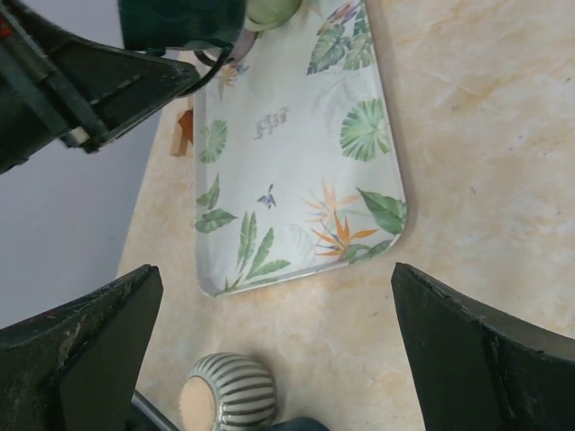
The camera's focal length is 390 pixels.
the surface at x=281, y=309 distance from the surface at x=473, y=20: 357 mm
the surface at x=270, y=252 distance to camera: 470 mm
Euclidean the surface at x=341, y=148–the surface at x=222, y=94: 260 mm
